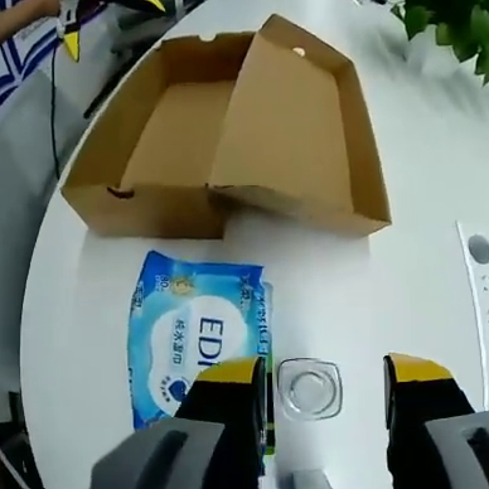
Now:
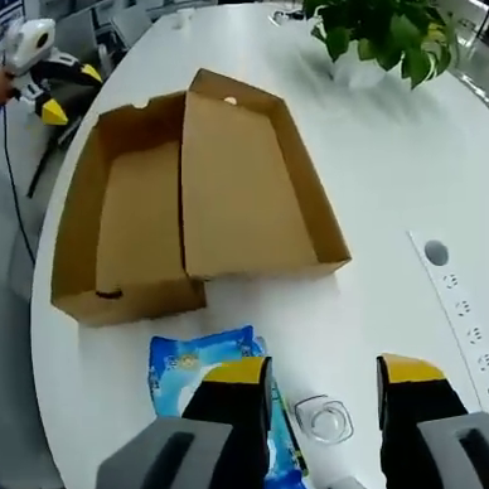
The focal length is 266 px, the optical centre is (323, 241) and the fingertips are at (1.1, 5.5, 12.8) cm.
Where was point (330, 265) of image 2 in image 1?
[366, 222]
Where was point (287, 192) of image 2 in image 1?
[339, 145]
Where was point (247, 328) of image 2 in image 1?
[256, 267]
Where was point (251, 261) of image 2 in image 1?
[282, 184]
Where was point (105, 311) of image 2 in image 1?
[114, 216]
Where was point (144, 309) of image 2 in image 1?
[154, 222]
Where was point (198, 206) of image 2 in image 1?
[239, 126]
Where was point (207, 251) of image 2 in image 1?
[236, 169]
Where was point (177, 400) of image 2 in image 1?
[154, 324]
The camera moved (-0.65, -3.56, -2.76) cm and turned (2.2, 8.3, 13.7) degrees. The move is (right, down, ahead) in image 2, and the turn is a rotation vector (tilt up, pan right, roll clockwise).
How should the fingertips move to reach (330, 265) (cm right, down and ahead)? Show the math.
In image 1: (366, 222)
Lens distortion: small
Without the rotation = (366, 222) rotated by (-2.2, -8.3, -13.7) degrees = (323, 227)
Parallax in y = 227 - 265 = -38 px
Pixels from centre = 227 - 241 = -14 px
Depth = (focal length * move down - pixels from centre * move ahead) / parallax = (266 * (-3.56) - (-14) * (-2.76)) / (-38) = (-946.96 - 38.64) / (-38) = -985.6 / (-38) = 25.9 cm
Right of the camera = (x - centre x) * depth / focal length = (330 - 323) * 25.9 / 266 = 0.7 cm
Down from the camera = (y - centre y) * depth / focal length = (265 - 241) * 25.9 / 266 = 2.3 cm
From the fingertips = (right, down, depth) - fingertips = (0.7, 2.3, 25.9) - (1.1, 5.5, 12.8) = (-0.4, -3.2, 13.1) cm
Is that point where the fingertips would close? no
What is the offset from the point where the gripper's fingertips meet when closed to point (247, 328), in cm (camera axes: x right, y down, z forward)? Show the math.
In image 1: (256, 267)
Lens distortion: too large to triangulate
Depth by eye: about 22.5 cm
Right of the camera: about -6.9 cm
Down from the camera: about 7.9 cm
From the fingertips = (right, down, depth) - fingertips = (-6.9, 7.9, 22.5) - (1.1, 5.5, 12.8) = (-8.0, 2.4, 9.7) cm
Is that point where the fingertips would close? no
